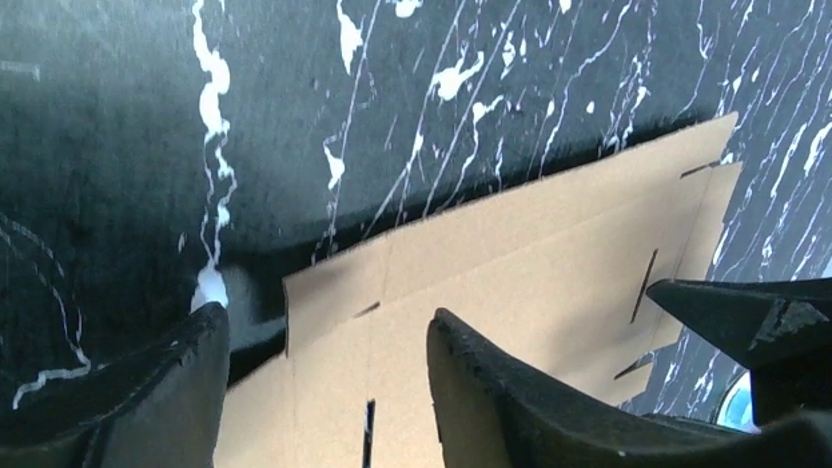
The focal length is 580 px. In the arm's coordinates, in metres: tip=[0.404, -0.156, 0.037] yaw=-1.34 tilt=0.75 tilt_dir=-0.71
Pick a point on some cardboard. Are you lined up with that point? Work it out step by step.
Cardboard: pixel (538, 260)
Going straight down, the gripper lands at: (284, 287)
Offset right in the image ≈ 0.124 m
Offset up in the image ≈ -0.030 m, ignoring height (the point only appears above the landing spot because of the viewpoint)
Image right, in the arm's axes = (cos(yaw), sin(yaw)) = (cos(-1.34), sin(-1.34)) = (0.229, -0.973)
Image up, in the arm's axes = (-sin(yaw), cos(yaw)) = (0.973, 0.229)
Move = offset right × image right + offset up × image up = 0.124 × (0.229, -0.973) + (-0.030) × (0.973, 0.229) = (-0.001, -0.128) m
Goal = tip + move = (0.404, -0.156) + (-0.001, -0.128) = (0.403, -0.284) m
Distance to move = √((-0.001)² + (-0.128)²) = 0.128 m
Lined up (within 0.02 m)? 0.128 ≥ 0.02, so no
